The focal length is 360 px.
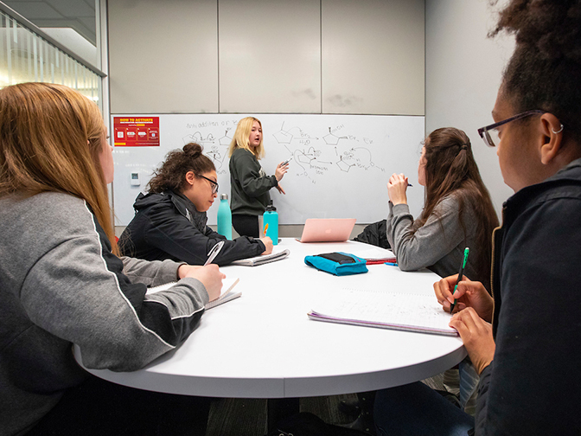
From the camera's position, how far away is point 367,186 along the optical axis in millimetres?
3527

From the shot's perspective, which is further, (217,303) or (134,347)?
(217,303)

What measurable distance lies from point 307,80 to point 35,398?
3311 mm

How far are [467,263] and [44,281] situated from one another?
1193 mm

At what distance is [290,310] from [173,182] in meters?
0.96

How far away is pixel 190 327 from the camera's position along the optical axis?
698 mm

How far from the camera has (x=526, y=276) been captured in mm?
371

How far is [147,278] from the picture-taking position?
3.54ft

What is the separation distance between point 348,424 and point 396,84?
309cm

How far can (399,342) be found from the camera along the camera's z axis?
25.8 inches

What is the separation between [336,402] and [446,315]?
3.47 ft

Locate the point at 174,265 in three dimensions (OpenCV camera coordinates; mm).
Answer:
(-347, 141, 1093)

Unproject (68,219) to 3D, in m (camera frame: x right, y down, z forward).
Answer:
(-0.36, 0.00, 0.61)

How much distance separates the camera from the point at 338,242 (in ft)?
6.64

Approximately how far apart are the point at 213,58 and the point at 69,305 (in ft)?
11.1

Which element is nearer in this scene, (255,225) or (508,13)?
(508,13)

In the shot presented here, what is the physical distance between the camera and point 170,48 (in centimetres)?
348

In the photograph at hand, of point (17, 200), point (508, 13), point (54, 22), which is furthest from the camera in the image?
point (54, 22)

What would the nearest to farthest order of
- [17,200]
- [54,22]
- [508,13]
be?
[508,13] < [17,200] < [54,22]

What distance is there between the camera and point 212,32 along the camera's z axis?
3.46m

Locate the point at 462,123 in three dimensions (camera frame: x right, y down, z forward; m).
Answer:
(1.37, -0.75, 2.75)

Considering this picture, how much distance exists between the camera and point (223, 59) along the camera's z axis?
3470mm
